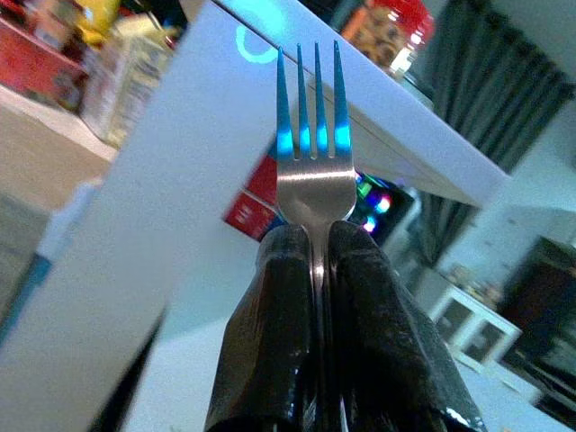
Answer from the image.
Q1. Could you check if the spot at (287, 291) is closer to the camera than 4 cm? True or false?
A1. false

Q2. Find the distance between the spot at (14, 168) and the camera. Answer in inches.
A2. 11.7 in

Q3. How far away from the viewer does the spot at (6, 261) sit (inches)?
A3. 11.6 in

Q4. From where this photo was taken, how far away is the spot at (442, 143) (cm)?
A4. 34.6 cm

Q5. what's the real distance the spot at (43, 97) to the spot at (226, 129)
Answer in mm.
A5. 437 mm

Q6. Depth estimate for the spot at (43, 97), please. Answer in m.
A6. 0.560 m

